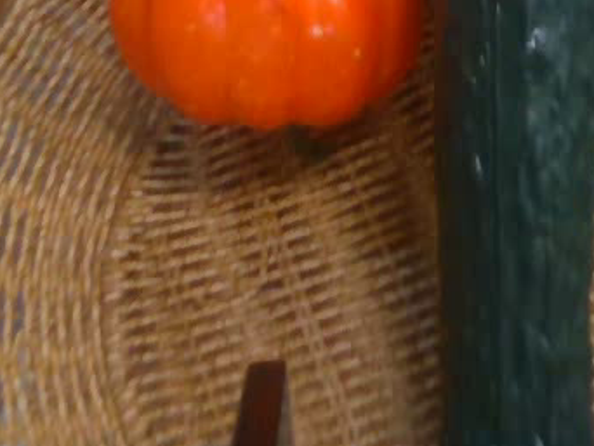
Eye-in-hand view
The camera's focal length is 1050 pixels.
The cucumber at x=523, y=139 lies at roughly 22.1 centimeters from the camera.
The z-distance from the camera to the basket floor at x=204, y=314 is 30.4 centimeters.
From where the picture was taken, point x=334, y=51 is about 25.5 centimeters away.
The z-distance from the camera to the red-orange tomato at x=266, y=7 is 25.0 centimeters.
